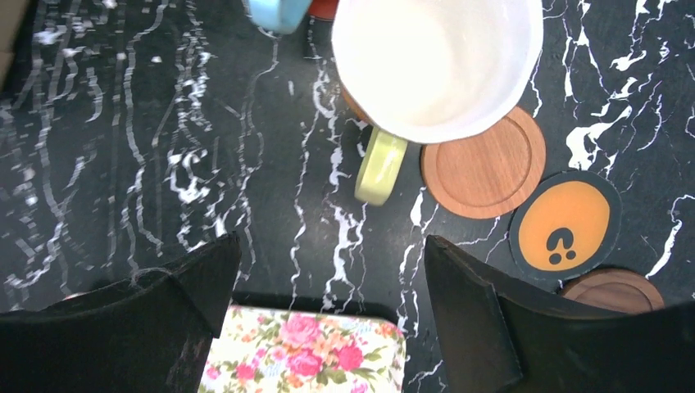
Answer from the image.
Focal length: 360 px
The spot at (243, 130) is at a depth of 27.1 cm.
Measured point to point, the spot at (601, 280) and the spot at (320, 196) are 23.2 cm apart.
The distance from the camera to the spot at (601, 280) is 27.8 cm.
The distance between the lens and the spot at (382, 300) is 29.9 cm.
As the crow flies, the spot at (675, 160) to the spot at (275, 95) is 30.0 cm.
